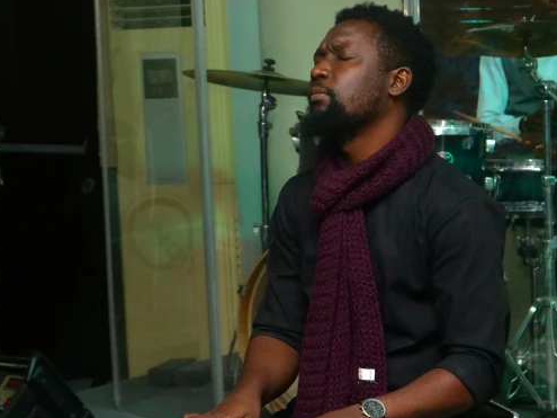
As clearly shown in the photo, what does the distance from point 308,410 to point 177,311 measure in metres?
2.32

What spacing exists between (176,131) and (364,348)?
7.51ft

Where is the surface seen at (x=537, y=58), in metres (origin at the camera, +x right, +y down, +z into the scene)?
(0.92, -0.54, 3.88)

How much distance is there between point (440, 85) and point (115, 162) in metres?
1.36

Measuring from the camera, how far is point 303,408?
2.14 metres

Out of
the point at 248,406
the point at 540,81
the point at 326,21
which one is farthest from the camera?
the point at 326,21

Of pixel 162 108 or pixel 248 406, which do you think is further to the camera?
pixel 162 108

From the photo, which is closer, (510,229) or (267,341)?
(267,341)

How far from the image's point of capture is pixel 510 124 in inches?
162

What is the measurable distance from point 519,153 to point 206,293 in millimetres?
1266

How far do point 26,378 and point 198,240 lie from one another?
1.17m

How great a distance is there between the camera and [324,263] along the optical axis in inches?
84.4

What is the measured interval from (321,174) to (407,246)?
0.24 metres

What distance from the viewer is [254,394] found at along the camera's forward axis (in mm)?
2081

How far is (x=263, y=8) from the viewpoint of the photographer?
4.56 meters

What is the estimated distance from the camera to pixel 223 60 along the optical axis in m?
4.27

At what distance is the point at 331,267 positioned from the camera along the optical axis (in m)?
2.13

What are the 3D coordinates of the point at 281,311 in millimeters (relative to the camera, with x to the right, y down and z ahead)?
(7, 211, 2269)

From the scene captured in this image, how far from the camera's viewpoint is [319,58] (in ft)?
7.16

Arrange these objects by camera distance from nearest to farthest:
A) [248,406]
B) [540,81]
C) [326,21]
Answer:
1. [248,406]
2. [540,81]
3. [326,21]

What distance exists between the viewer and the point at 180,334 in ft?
14.4

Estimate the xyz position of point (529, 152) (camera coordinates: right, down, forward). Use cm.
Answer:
(89, -20, 389)

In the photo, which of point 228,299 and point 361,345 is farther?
point 228,299
